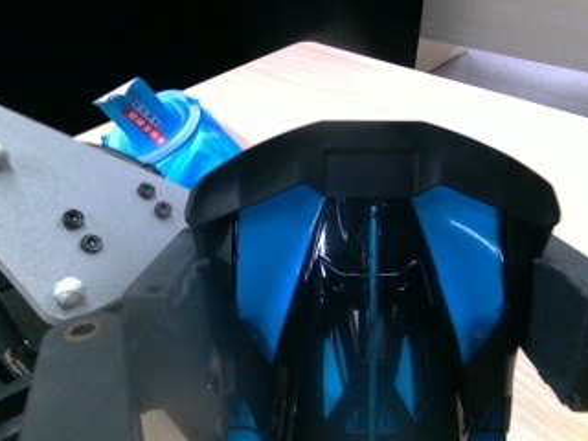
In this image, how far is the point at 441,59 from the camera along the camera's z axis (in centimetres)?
174.9

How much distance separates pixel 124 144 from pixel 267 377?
11.81 inches

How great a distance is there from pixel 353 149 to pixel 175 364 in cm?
4.7

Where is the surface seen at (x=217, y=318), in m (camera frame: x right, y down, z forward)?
(-0.014, 0.019, 0.077)

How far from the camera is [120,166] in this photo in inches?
4.73

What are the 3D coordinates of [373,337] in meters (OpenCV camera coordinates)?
(0.016, 0.023, 0.076)

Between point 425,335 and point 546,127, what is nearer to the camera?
point 425,335

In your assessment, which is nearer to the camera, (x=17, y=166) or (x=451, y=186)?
(x=451, y=186)

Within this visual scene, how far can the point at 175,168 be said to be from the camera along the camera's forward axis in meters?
0.296

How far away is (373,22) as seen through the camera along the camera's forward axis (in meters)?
1.041

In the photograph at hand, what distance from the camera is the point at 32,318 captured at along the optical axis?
0.111 metres

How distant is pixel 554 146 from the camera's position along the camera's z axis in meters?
0.356

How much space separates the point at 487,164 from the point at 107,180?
0.098m

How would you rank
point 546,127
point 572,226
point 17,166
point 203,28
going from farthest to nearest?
point 203,28 > point 546,127 > point 572,226 > point 17,166

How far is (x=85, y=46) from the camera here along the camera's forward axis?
71.5cm

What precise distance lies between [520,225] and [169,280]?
64 millimetres

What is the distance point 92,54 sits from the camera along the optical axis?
727 mm
